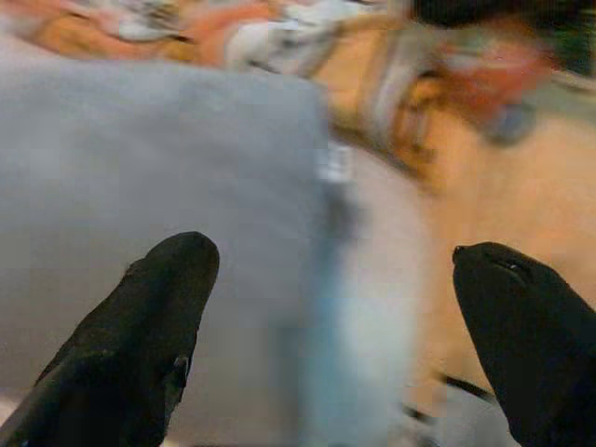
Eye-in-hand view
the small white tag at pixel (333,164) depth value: 10.3 inches.
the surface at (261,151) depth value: 8.4 inches.
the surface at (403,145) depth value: 12.3 inches.
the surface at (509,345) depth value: 3.1 inches.
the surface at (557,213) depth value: 10.8 inches.
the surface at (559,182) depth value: 11.1 inches.
